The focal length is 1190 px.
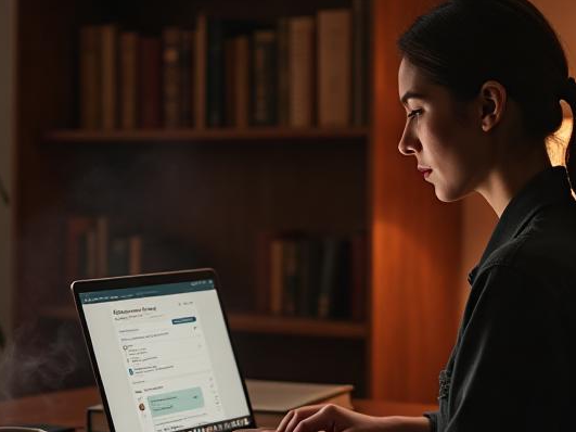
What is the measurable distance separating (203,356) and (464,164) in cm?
53

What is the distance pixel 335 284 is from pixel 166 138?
0.62 meters

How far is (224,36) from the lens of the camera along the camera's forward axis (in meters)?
3.27

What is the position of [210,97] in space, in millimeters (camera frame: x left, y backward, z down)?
(211, -3271, -326)

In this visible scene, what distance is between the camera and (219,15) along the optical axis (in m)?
3.54

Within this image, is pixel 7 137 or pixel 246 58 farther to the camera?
pixel 7 137

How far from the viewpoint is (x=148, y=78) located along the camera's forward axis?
3375 millimetres

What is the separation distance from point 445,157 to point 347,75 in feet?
4.93

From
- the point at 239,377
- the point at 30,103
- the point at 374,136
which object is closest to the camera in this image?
the point at 239,377

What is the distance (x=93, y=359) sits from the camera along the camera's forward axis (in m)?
1.67

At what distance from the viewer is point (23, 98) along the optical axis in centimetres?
336

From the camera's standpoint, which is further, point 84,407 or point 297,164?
point 297,164

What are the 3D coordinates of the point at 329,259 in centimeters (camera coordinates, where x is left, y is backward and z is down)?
(-11, -312, 12)

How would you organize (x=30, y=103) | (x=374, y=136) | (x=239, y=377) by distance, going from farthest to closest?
(x=30, y=103), (x=374, y=136), (x=239, y=377)

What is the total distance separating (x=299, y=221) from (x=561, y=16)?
94cm

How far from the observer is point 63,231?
352 centimetres

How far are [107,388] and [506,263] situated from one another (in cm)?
63

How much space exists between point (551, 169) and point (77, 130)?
2121mm

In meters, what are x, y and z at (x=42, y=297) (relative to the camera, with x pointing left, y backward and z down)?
(0.71, -3.47, 0.24)

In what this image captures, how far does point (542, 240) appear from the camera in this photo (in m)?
1.39

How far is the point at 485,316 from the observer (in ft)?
4.35

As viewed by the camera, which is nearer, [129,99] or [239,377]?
[239,377]

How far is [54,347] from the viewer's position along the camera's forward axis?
3.68m
